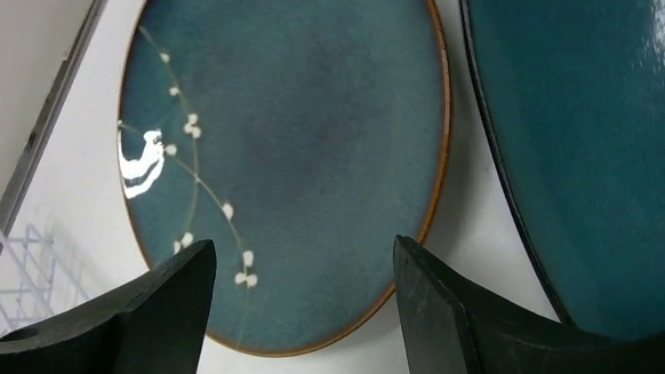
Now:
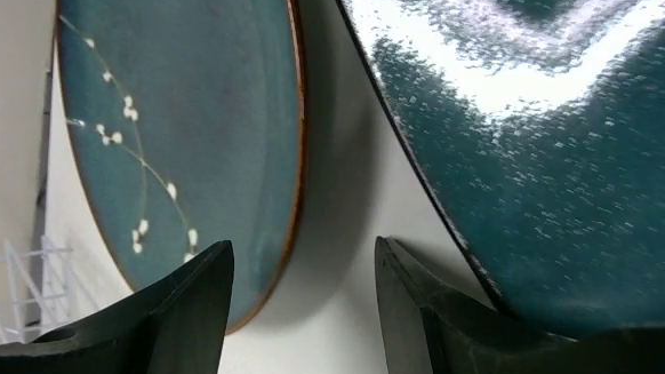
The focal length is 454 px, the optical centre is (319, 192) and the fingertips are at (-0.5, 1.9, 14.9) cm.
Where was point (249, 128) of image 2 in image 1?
[343, 175]
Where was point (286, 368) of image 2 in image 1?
out of view
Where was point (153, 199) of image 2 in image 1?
[203, 215]
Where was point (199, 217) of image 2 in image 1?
[258, 241]
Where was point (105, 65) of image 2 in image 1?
[175, 81]
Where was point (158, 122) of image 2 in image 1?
[225, 146]
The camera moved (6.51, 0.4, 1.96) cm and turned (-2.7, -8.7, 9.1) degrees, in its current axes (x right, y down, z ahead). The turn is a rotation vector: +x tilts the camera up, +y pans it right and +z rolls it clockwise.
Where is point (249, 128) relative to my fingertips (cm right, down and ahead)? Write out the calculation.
In image 1: (343, 175)
Lens distortion: small
Without the rotation = (343, 175) rotated by (2.7, 8.7, -9.1) degrees = (408, 144)
Shift in x = 408 - 249 = 159 px
Pixels from centre = 408 - 319 = 89 px
Depth = (focal length · move right - pixels from centre · move ahead) / shift = (454 · 6.51 - 89 · 1.96) / 159 = (2955.54 - 174.44) / 159 = 2781.1 / 159 = 17.5 cm
Right of the camera = (x - centre x) · depth / focal length = (249 - 319) · 17.5 / 454 = -2.7 cm
Down from the camera = (y - centre y) · depth / focal length = (128 - 192) · 17.5 / 454 = -2.5 cm
From the fingertips = (right, down, depth) - fingertips = (-2.7, -2.5, 17.5) - (-0.5, 1.9, 14.9) = (-2.2, -4.4, 2.6) cm
Between the fingers? no
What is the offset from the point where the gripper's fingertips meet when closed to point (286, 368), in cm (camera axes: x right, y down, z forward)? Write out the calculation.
In image 1: out of view, so can't triangulate
Depth ≈ 20.7 cm
Right of the camera = (x - centre x) · depth / focal length = (286 - 319) · 20.7 / 454 = -1.5 cm
Down from the camera = (y - centre y) · depth / focal length = (368 - 192) · 20.7 / 454 = 8.0 cm
From the fingertips = (right, down, depth) - fingertips = (-1.5, 8.0, 20.7) - (-0.5, 1.9, 14.9) = (-1.0, 6.1, 5.8) cm
Between the fingers? no
